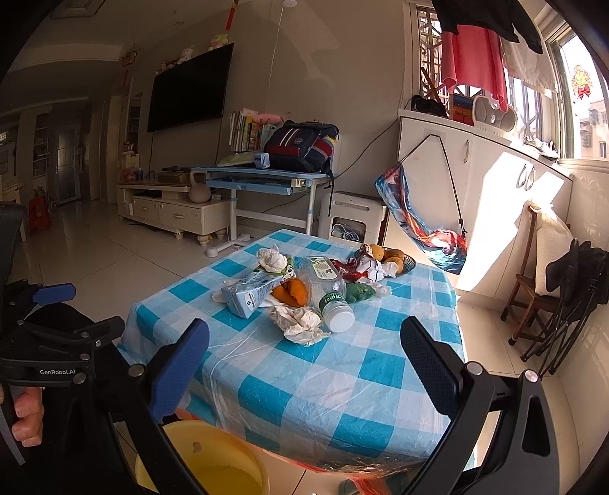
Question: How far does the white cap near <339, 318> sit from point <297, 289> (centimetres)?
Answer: about 9.0 cm

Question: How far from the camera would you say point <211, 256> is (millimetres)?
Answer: about 1476 mm

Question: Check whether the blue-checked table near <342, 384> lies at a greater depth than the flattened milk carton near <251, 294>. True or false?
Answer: false

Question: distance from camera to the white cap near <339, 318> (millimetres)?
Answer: about 298 mm

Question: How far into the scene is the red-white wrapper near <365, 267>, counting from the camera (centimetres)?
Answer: about 41.1 cm

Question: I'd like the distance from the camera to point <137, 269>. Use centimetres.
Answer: about 120.2 cm

